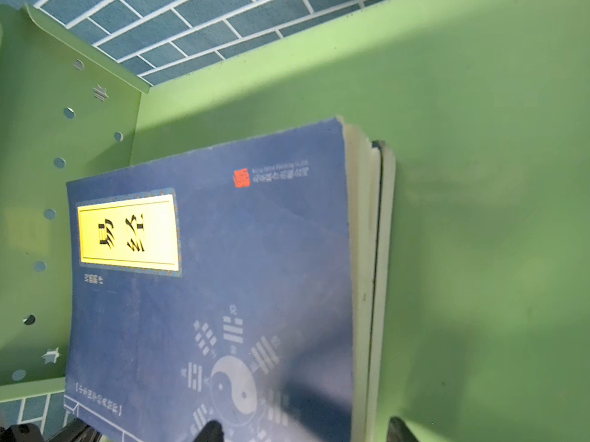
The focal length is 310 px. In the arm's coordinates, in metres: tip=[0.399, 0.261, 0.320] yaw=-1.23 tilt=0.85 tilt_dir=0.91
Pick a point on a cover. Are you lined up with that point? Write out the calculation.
Cover: pixel (211, 325)
Going straight down, the gripper lands at: (295, 435)
Error right in the picture ≈ -0.034 m
Error up in the picture ≈ 0.031 m
Picture right, in the arm's axes = (cos(yaw), sin(yaw)) = (cos(-1.23), sin(-1.23)) = (0.334, -0.942)
Picture up, in the arm's axes = (-sin(yaw), cos(yaw)) = (0.942, 0.334)
Move = error right × picture right + error up × picture up = -0.034 × (0.334, -0.942) + 0.031 × (0.942, 0.334) = (0.018, 0.042) m
Goal = tip + move = (0.399, 0.261) + (0.018, 0.042) = (0.417, 0.303) m
Distance to move = √(0.018² + 0.042²) = 0.046 m
Lined up (within 0.02 m)? 0.046 ≥ 0.02, so no
